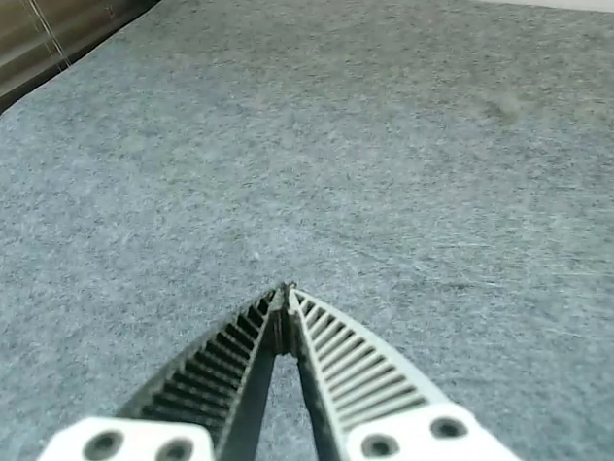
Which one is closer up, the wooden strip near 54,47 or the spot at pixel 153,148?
The spot at pixel 153,148
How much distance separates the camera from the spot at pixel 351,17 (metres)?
0.438 metres
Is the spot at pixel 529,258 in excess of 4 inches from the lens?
Yep
